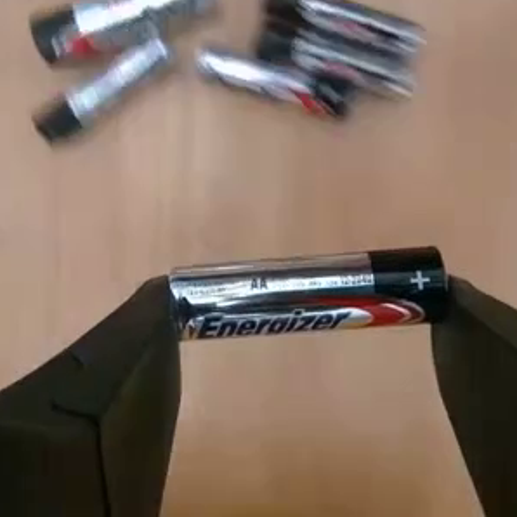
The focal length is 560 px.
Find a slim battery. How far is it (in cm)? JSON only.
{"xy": [320, 92], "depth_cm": 15.2}
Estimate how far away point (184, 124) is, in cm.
16.0
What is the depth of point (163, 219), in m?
0.163
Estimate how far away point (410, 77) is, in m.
0.157
